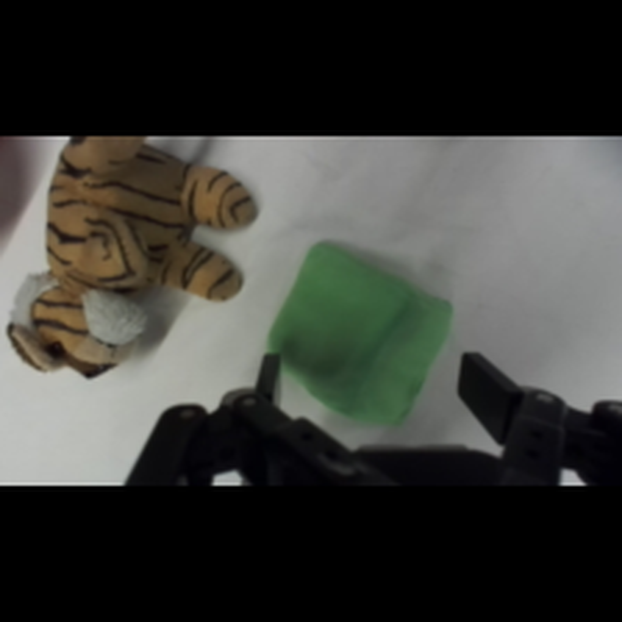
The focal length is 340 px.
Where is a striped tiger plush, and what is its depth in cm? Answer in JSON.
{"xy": [95, 254], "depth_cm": 13.2}
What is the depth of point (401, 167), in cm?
19.6
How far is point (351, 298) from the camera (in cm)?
18.7
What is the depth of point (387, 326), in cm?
18.6
